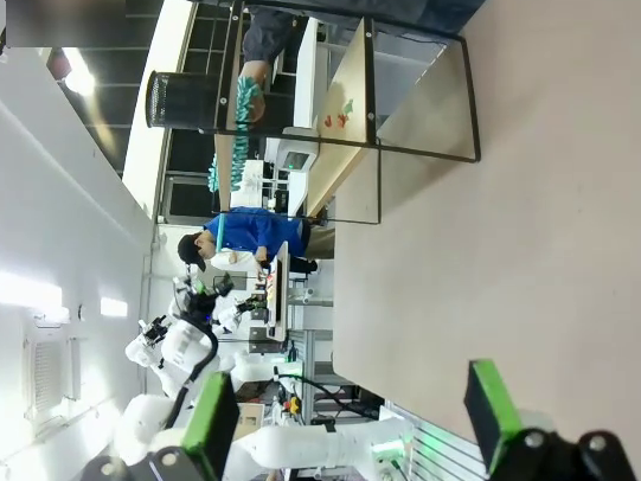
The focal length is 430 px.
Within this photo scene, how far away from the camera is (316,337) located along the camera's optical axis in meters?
2.582

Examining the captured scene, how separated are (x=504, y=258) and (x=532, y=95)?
0.193 meters

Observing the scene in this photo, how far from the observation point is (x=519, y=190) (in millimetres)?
446

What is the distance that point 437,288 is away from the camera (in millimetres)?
634

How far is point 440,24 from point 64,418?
3538 mm

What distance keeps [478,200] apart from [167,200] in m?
4.826

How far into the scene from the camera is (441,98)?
652 millimetres

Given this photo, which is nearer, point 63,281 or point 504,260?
point 504,260

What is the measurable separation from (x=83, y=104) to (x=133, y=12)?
150.5 cm

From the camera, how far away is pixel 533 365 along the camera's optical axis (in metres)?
0.395

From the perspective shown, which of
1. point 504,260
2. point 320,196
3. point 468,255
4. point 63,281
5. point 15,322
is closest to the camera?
point 504,260

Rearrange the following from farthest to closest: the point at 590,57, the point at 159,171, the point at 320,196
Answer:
the point at 159,171
the point at 320,196
the point at 590,57

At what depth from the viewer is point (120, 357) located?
416.0cm

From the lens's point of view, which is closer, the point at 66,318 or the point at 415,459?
the point at 415,459

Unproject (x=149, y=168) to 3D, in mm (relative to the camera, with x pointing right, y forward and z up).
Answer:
(-2069, 4854, 880)

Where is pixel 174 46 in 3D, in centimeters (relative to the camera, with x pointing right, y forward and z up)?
(-191.6, 500.0, 255.7)

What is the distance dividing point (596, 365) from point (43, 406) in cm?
322.6

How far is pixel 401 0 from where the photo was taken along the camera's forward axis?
2.112ft

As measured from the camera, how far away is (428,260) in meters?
0.676

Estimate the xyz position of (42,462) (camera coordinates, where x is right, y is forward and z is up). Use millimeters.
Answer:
(-1972, 2246, -1534)

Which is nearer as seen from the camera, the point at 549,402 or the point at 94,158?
the point at 549,402

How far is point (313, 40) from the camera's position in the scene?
206.6 centimetres

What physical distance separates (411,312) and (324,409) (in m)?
2.010
